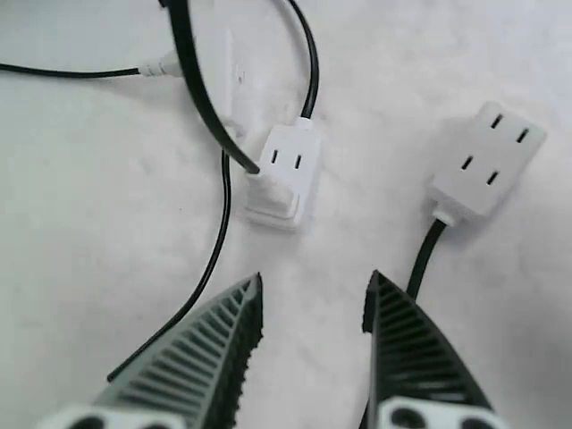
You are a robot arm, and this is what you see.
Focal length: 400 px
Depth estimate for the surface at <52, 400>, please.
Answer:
Close to 0.214 metres.
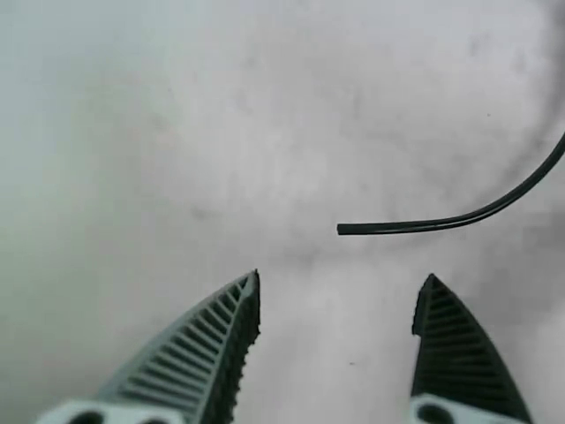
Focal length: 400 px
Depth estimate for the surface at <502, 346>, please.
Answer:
Close to 0.155 metres.
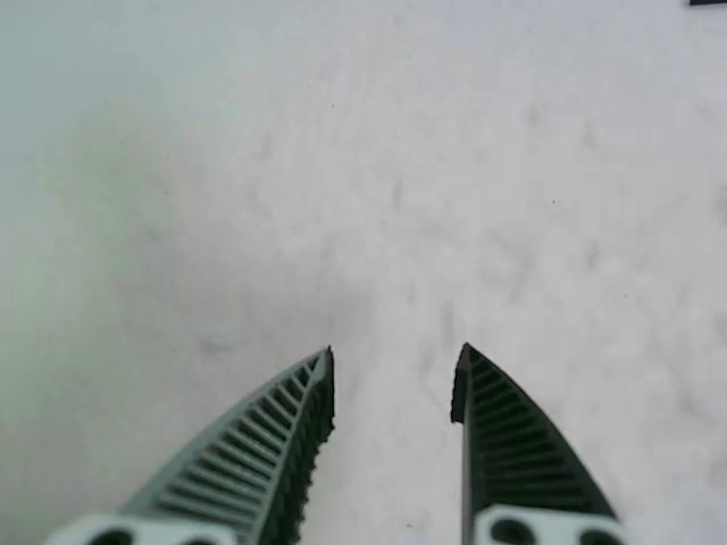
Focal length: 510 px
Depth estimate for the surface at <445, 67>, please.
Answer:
Close to 0.193 metres.
